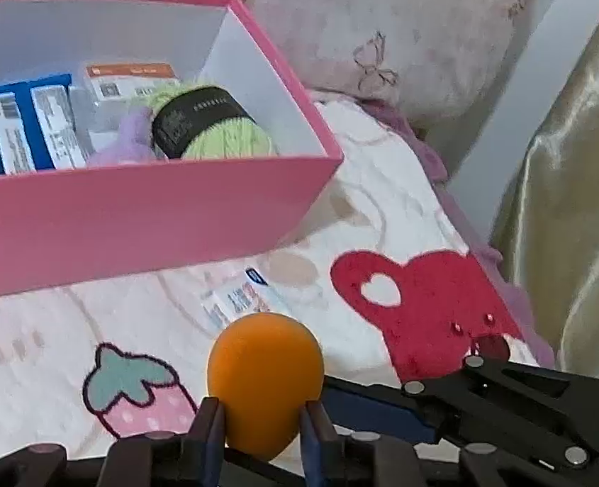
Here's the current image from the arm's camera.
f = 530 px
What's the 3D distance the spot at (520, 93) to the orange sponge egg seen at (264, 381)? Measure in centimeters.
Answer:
94.6 cm.
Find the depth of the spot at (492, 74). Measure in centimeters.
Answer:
67.6 cm.
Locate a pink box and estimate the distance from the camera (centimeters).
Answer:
(105, 227), 29.1 cm
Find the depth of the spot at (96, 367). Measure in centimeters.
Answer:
30.1 cm.
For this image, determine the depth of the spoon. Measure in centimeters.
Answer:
The camera can't see the spoon from here.
